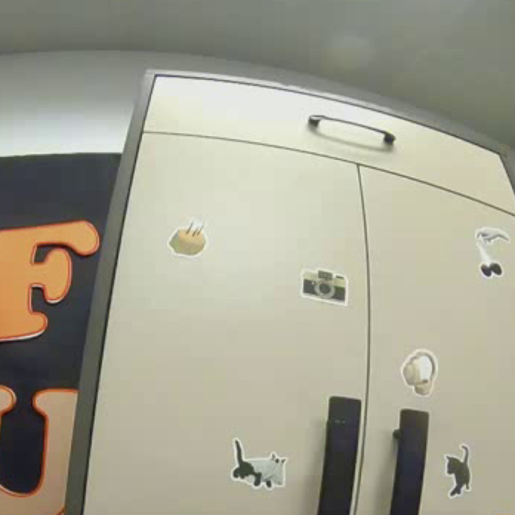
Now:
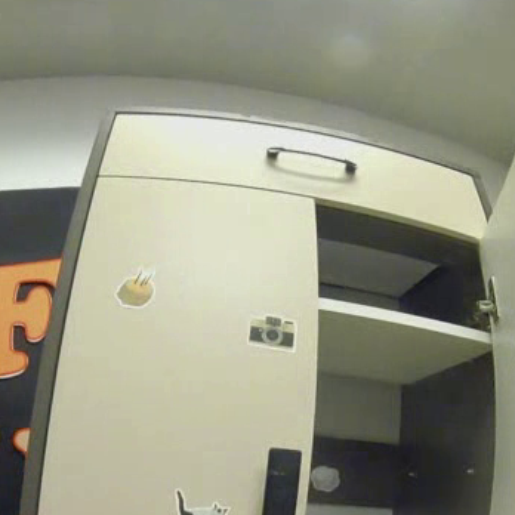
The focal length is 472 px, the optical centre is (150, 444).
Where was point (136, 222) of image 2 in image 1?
[185, 176]
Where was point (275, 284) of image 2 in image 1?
[325, 240]
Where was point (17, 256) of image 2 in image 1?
[33, 219]
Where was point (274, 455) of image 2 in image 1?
[335, 403]
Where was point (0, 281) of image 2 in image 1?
[17, 244]
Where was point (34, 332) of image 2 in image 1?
[54, 292]
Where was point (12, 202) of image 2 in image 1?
[27, 167]
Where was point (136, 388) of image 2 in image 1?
[192, 337]
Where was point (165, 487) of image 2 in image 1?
[223, 437]
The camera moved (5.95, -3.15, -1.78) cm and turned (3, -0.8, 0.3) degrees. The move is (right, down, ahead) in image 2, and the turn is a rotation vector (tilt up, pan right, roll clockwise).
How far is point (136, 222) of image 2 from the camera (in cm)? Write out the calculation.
Match in image 1: (185, 176)
Lens distortion: too large to triangulate
Depth by eye ≈ 49.2 cm
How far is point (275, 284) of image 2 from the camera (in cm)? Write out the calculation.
Match in image 1: (325, 240)
Lens distortion: too large to triangulate
Depth by eye ≈ 48.1 cm
